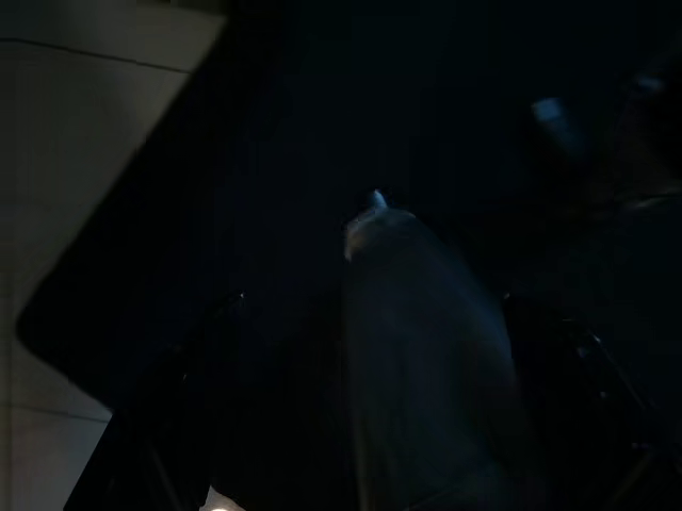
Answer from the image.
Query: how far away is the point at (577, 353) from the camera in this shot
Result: 3.1 in
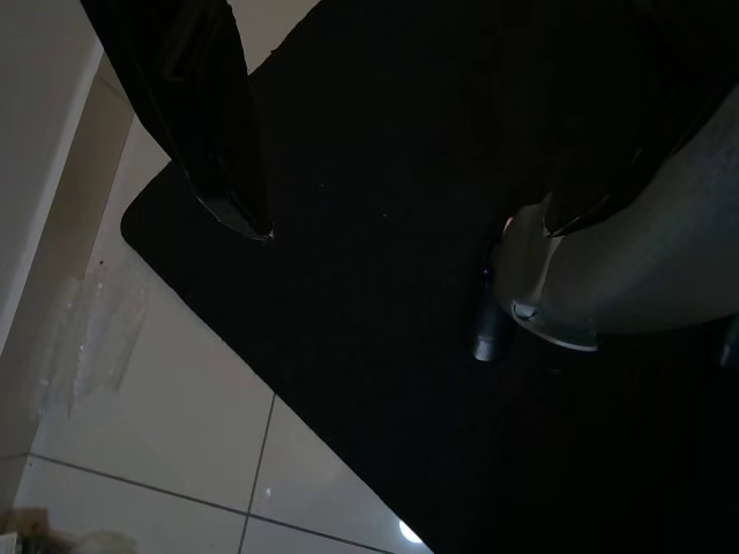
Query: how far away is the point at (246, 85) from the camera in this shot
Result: 3.4 in
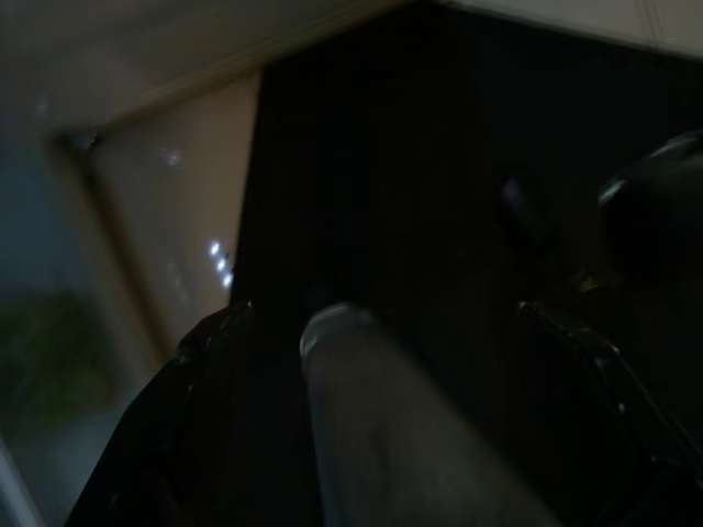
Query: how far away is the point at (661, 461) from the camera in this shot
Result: 2.5 in
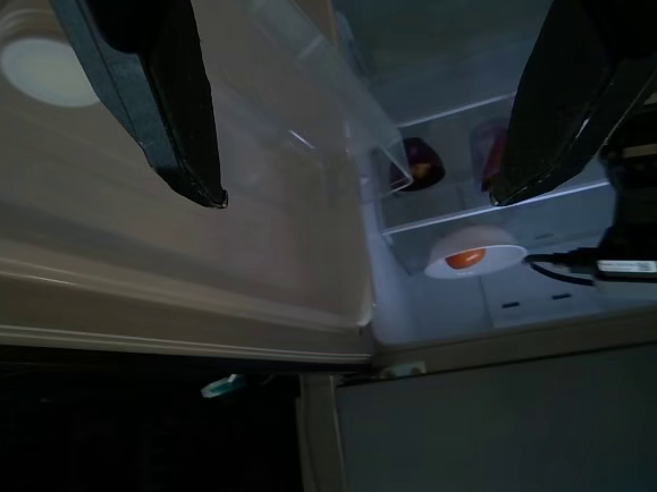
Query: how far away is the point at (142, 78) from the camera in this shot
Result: 2.6 in
